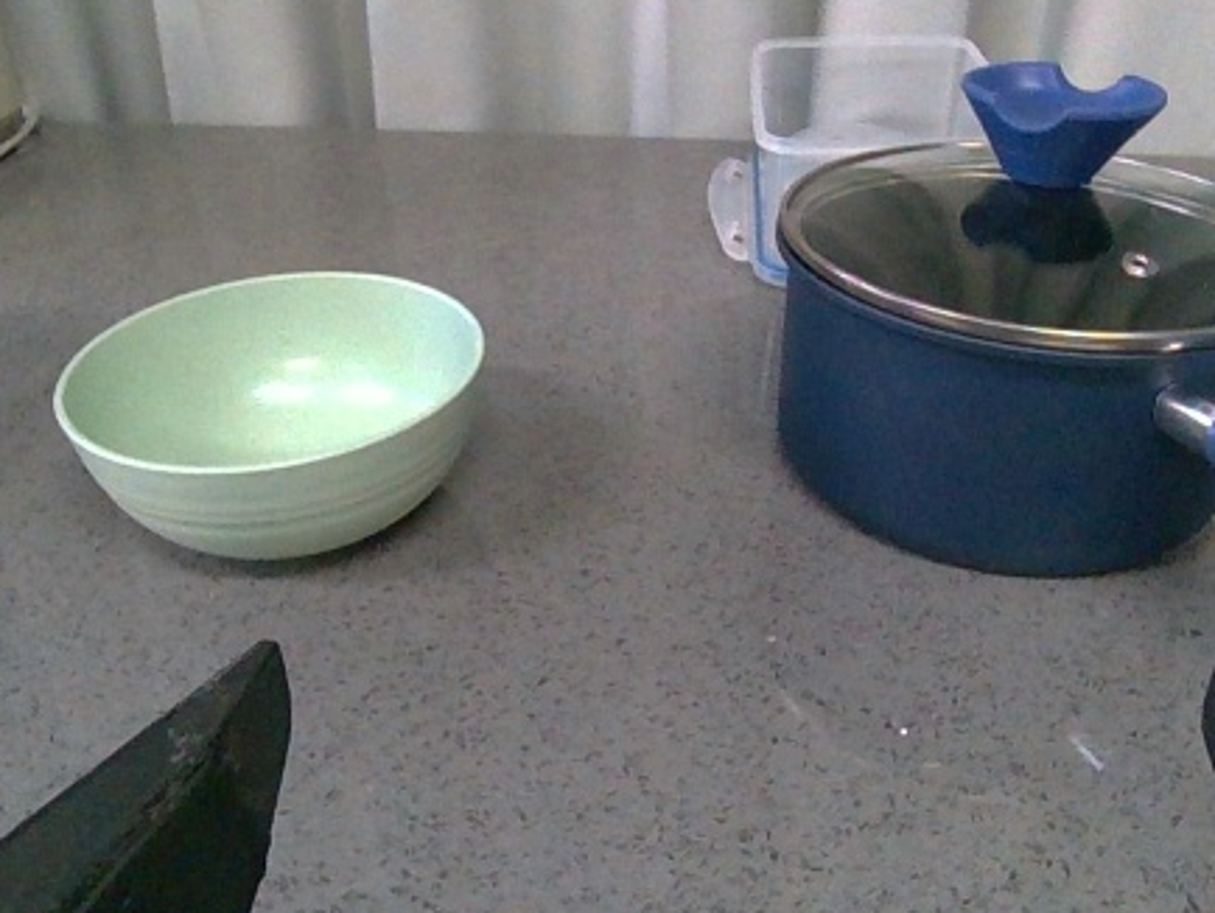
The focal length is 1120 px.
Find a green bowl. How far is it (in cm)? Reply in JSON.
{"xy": [275, 415], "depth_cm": 41.9}
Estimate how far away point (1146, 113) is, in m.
0.334
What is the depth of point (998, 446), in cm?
33.2
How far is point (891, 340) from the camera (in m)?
0.334
